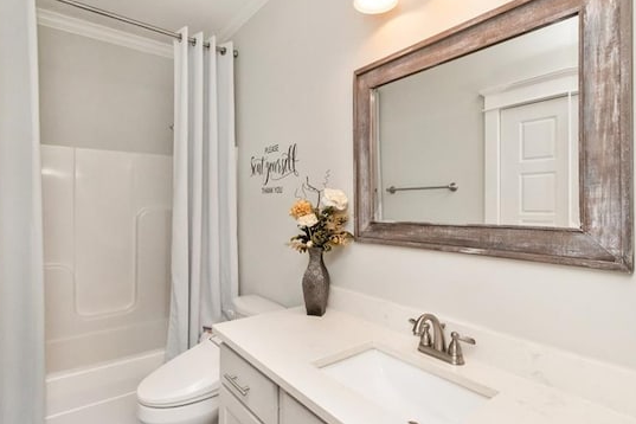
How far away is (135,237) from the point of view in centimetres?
225

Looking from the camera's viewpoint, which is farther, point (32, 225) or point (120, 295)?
point (120, 295)

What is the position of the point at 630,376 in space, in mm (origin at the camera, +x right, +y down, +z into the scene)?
(650, 341, 760)

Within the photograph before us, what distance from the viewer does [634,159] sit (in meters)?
0.75

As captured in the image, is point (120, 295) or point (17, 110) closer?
point (17, 110)

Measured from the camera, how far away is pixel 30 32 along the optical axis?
5.23 ft

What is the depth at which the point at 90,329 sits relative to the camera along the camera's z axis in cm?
210

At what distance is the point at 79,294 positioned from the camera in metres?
2.06

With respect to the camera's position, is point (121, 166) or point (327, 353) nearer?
point (327, 353)

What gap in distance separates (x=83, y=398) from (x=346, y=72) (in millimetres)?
2168

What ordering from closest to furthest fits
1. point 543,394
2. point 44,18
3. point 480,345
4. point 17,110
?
1. point 543,394
2. point 480,345
3. point 17,110
4. point 44,18

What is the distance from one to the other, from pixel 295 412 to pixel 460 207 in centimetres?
72

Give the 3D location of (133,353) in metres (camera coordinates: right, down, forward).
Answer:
(-1.19, 0.91, 2.23)

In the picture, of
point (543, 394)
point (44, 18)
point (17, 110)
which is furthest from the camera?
point (44, 18)

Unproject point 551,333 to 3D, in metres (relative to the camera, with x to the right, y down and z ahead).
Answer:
(0.56, 0.29, 0.87)

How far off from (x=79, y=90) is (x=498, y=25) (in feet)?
7.47

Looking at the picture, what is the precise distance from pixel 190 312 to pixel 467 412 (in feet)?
5.16

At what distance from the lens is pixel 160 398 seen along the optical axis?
136cm

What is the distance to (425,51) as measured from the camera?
112cm

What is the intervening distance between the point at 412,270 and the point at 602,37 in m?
0.77

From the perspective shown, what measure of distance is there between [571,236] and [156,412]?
151cm

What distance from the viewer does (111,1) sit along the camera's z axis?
189 cm

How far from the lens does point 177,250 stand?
1.96 metres
